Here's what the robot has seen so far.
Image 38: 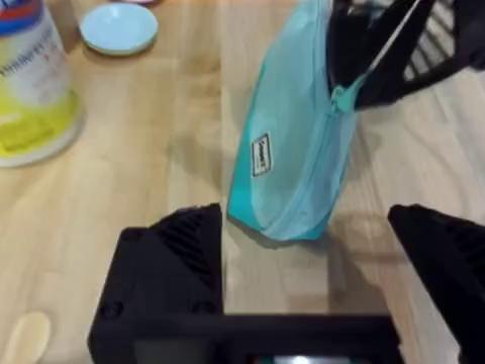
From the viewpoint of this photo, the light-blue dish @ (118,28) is 39 cm away.
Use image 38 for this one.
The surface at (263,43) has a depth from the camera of 41 cm.
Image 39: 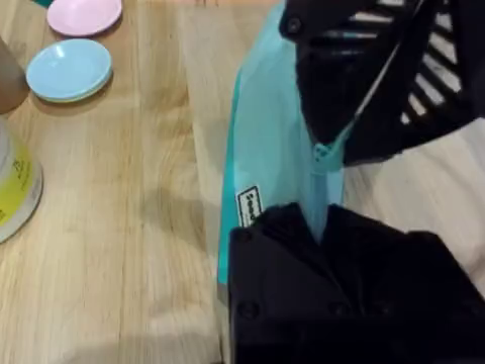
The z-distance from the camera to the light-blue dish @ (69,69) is 35 cm.
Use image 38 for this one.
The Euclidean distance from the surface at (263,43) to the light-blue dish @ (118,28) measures 16 cm.
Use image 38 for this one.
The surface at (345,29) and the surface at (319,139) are 7 cm apart.
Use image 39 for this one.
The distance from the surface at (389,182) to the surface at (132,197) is 21 cm.
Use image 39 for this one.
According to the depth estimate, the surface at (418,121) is 15 cm from the camera.
